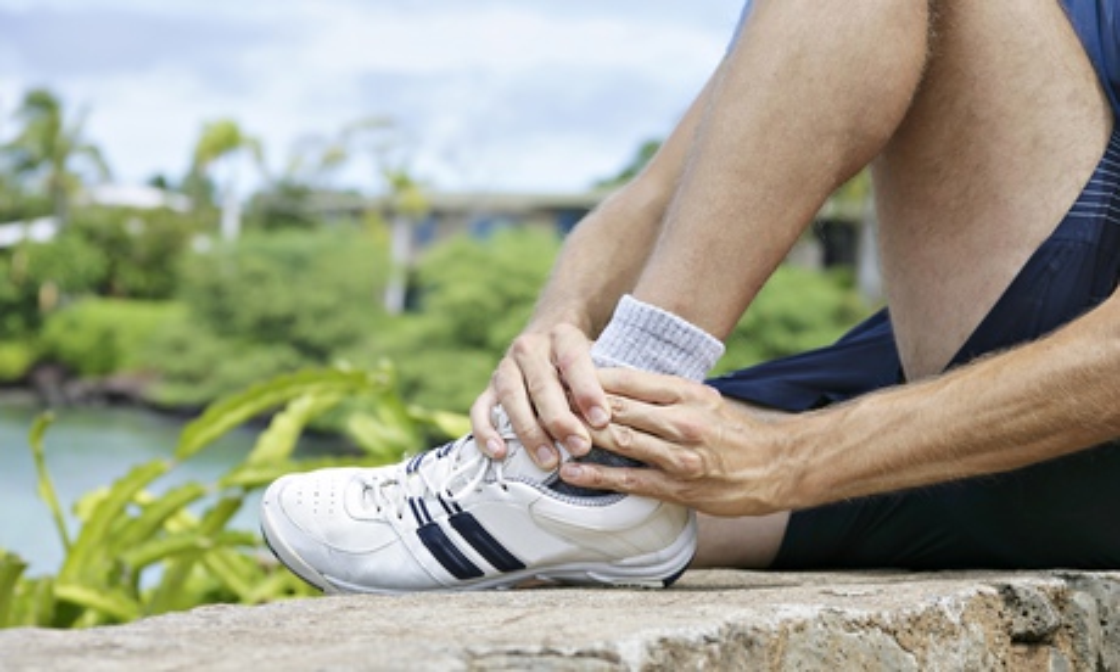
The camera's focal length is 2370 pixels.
In this picture, how far from the camera is the white running shoe?
(A) 1.59 m (B) 0.88 m
(A)
What's the depth of the surface at (617, 471) in this frame?
(A) 0.71 m (B) 1.57 m
(B)
Could you tell me how far apart the surface at (843, 527) and the white shoelace at (432, 476) really are?
(A) 1.35 m (B) 0.33 m (C) 2.71 m (D) 0.67 m
(B)
what depth is the white shoelace at
(A) 1.62 m (B) 3.04 m
(A)
